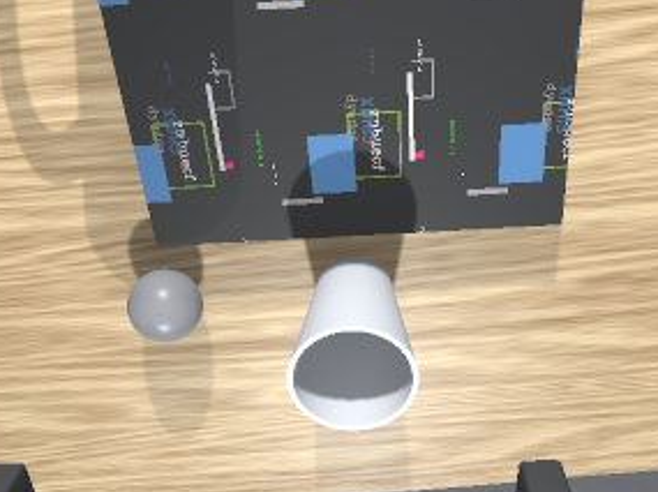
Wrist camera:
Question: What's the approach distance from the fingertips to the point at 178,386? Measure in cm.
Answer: 26.6 cm

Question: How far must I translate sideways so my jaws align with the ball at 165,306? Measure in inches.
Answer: 3.8 in left

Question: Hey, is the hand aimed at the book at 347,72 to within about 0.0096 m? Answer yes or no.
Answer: no

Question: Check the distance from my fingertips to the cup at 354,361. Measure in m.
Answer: 0.269 m

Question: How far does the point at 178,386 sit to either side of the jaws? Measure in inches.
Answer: 4.4 in left

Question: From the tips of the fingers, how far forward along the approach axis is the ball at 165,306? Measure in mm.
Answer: 227 mm

